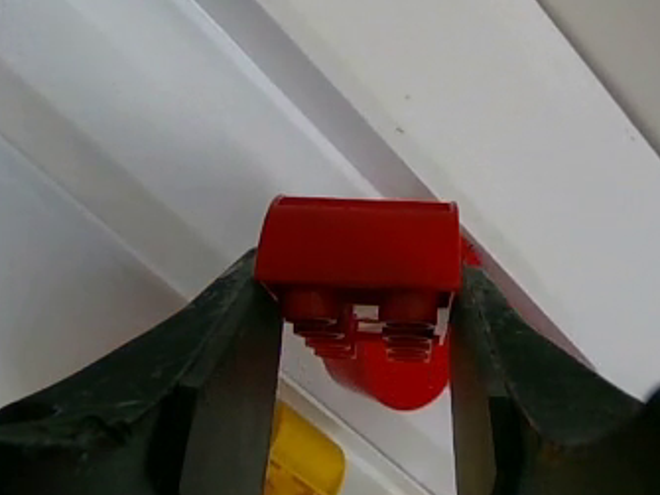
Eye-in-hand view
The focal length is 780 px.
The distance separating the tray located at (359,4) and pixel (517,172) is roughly 10 centimeters.
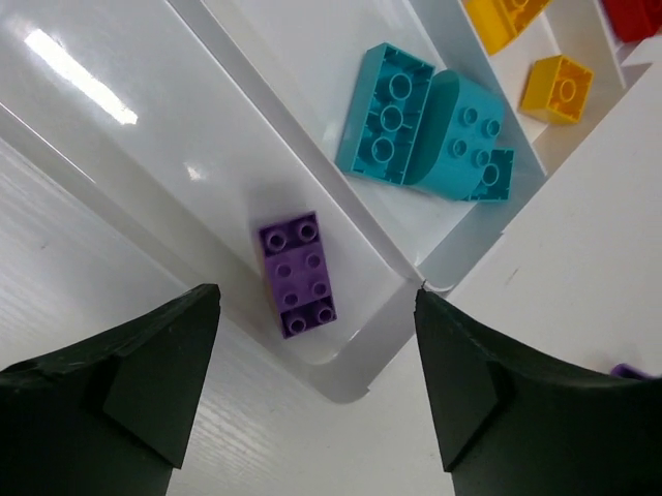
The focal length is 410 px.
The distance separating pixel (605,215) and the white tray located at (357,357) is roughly 24 centimeters.
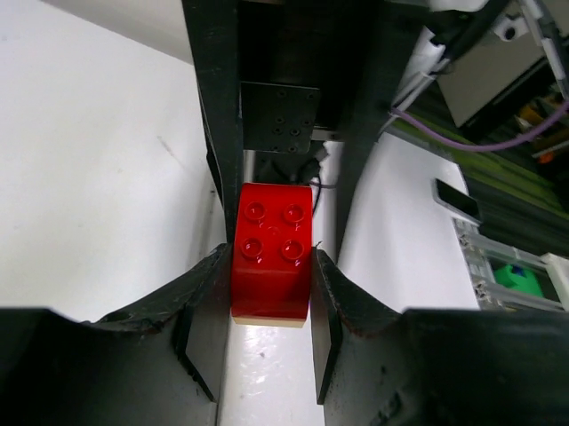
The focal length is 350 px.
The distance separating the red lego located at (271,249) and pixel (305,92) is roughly 8 centimeters.
